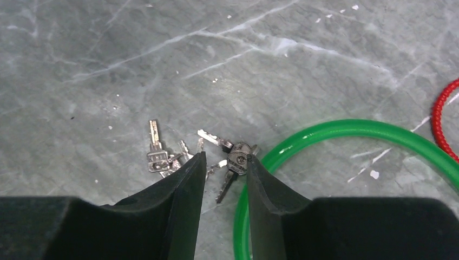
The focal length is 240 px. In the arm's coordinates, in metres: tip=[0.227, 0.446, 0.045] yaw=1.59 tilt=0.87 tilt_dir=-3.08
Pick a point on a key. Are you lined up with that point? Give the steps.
Key: at (231, 175)
Where the gripper would land if it went straight down: (228, 153)
Gap right in the image ≈ 0.003 m
Gap up in the image ≈ -0.018 m
Image right, in the arm's axes = (cos(yaw), sin(yaw)) = (cos(1.59), sin(1.59)) = (-0.019, 1.000)
Image up, in the arm's axes = (-sin(yaw), cos(yaw)) = (-1.000, -0.019)
Move = gap right · image right + gap up · image up = 0.003 · (-0.019, 1.000) + (-0.018) · (-1.000, -0.019) = (0.018, 0.003) m
New position = tip + move = (0.227, 0.446) + (0.018, 0.003) = (0.245, 0.449) m
Distance to move = √(0.018² + 0.003²) = 0.018 m
Lined up (within 0.02 m)? 0.018 < 0.02, so yes
